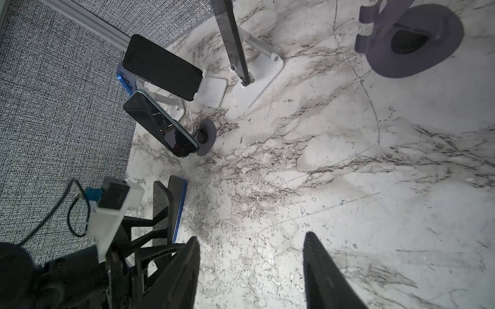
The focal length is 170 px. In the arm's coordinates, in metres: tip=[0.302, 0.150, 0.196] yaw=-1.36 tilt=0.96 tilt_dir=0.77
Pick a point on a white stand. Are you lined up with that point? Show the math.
White stand: pixel (208, 95)
Spot straight below the gripper: (321, 221)
Error right in the image ≈ -0.219 m
Error up in the image ≈ 0.263 m
Image right, in the arm's axes = (cos(yaw), sin(yaw)) = (cos(-1.36), sin(-1.36)) = (0.209, -0.978)
Image up, in the arm's axes = (-sin(yaw), cos(yaw)) = (0.978, 0.209)
Move = error right × image right + error up × image up = -0.219 × (0.209, -0.978) + 0.263 × (0.978, 0.209) = (0.211, 0.269) m
New position = tip + move = (0.302, 0.150) + (0.211, 0.269) = (0.513, 0.419) m
Distance to move = √(0.211² + 0.269²) = 0.342 m
Lined up (within 0.02 m)? 0.342 ≥ 0.02, so no
